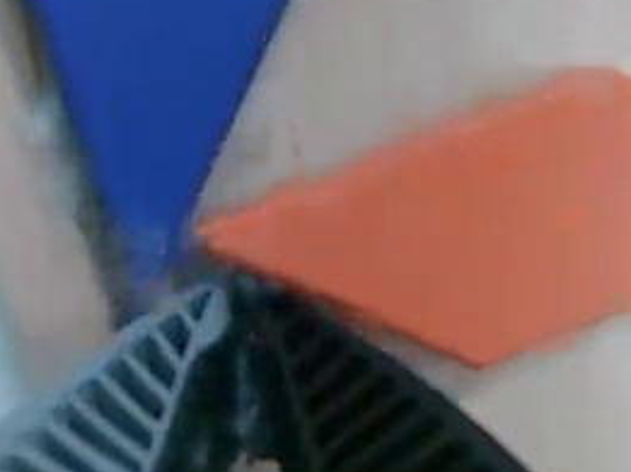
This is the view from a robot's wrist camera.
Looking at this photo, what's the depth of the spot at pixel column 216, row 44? The spot at pixel column 216, row 44 sits 13 centimetres from the camera.
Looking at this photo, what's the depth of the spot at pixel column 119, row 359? The spot at pixel column 119, row 359 sits 11 centimetres from the camera.
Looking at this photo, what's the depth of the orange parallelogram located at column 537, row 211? The orange parallelogram located at column 537, row 211 sits 13 centimetres from the camera.
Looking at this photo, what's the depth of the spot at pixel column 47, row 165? The spot at pixel column 47, row 165 sits 13 centimetres from the camera.
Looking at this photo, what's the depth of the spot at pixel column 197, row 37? The spot at pixel column 197, row 37 sits 13 centimetres from the camera.
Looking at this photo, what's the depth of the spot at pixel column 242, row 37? The spot at pixel column 242, row 37 sits 13 centimetres from the camera.
